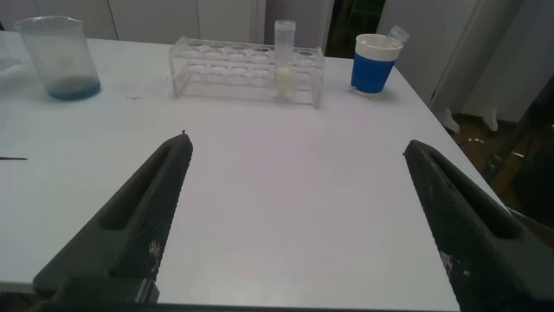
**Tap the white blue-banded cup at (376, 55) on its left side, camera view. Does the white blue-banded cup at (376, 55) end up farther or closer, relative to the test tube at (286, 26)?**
Farther.

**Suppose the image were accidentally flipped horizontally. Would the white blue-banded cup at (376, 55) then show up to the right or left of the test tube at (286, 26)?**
Left.

